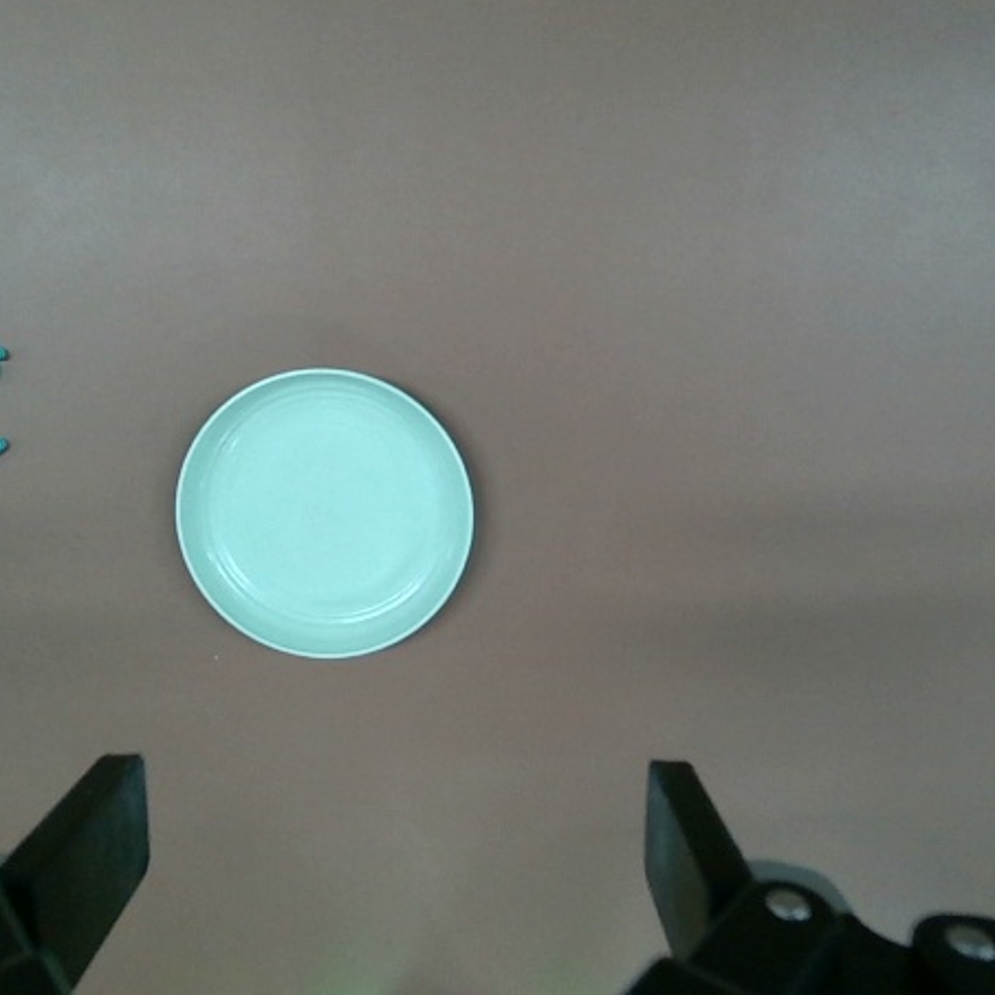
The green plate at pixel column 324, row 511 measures 0.201 m across.
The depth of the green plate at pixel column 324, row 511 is 0.590 m.
